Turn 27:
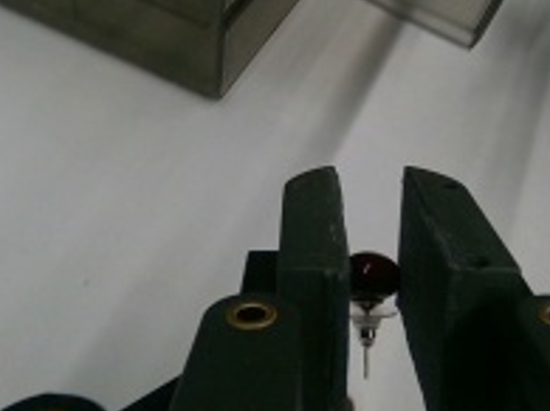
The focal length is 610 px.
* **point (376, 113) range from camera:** 24.0 cm
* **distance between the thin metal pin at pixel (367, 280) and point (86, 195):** 12.8 cm
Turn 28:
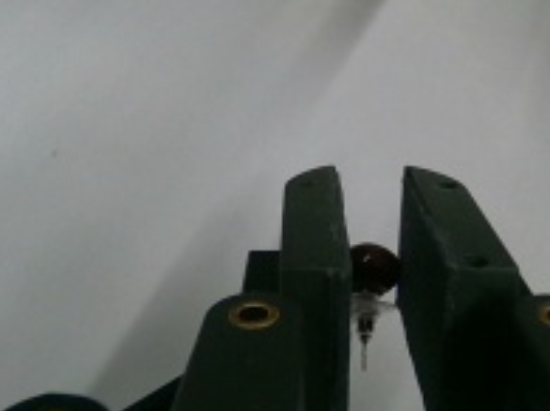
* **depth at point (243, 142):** 15.8 cm
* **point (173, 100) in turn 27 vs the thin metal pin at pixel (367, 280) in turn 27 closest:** The thin metal pin at pixel (367, 280) in turn 27
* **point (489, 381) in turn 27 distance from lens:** 7.5 cm
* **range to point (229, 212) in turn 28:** 14.8 cm
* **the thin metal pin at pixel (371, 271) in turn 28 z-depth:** 9.3 cm
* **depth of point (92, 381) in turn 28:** 12.6 cm
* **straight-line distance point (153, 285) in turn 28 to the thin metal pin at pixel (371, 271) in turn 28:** 6.0 cm
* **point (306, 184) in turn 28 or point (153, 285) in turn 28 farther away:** Point (153, 285) in turn 28
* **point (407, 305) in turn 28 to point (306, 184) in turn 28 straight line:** 2.5 cm
